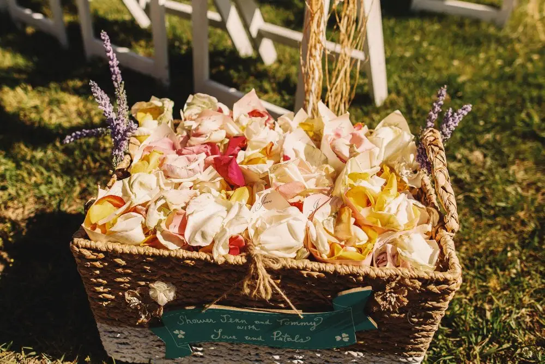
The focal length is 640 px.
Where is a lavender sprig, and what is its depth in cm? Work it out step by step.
Location: (104, 105)
Edges: (103, 30), (114, 166)
Apparent size = sqrt((114 - 103)**2 + (166 - 30)**2) = 136 px
True size ~ 16.2 cm
Depth = focal length * true size / apparent size = 640 * 16.2 / 136 = 76.2 cm
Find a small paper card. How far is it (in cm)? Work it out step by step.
Location: (268, 326)
Edges: (153, 333), (371, 320)
Apparent size = sqrt((371 - 153)**2 + (333 - 320)**2) = 218 px
True size ~ 24.0 cm
Depth = focal length * true size / apparent size = 640 * 24.0 / 218 = 70.5 cm
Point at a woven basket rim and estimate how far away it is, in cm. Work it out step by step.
Location: (285, 262)
Edges: (73, 245), (460, 270)
Apparent size = sqrt((460 - 73)**2 + (270 - 245)**2) = 388 px
True size ~ 39.5 cm
Depth = focal length * true size / apparent size = 640 * 39.5 / 388 = 65.2 cm
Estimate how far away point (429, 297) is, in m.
0.666
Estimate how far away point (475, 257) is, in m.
0.983
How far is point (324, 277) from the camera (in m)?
0.661
